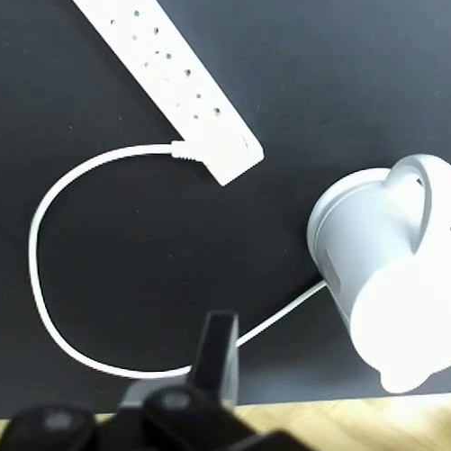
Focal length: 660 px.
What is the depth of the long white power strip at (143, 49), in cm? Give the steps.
Actual size: about 5.4 cm
Edges: (124, 65), (174, 26)
Size in pixels = sqrt((174 - 124)^2 + (65 - 26)^2) = 63 px
Distance = focal length * actual size / size in pixels = 660 * 5.4 / 63 = 56.6 cm
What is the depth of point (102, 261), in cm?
67.6
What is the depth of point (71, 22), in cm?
55.8
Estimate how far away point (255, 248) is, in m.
0.69
